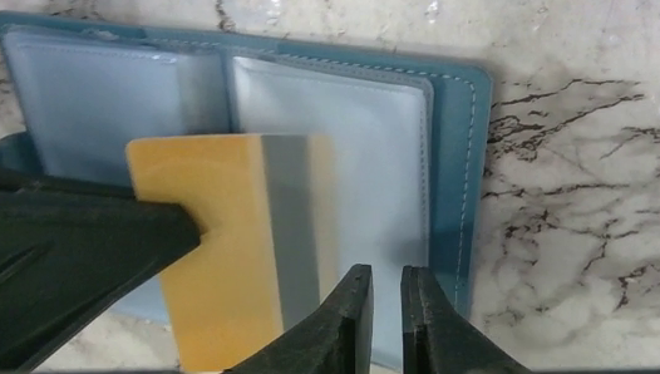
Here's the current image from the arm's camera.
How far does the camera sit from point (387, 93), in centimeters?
14.1cm
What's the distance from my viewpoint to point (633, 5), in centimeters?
11.0cm
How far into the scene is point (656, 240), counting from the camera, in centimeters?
12.6cm
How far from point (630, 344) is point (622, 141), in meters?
0.060m
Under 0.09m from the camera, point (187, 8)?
no
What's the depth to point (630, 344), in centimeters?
14.0cm
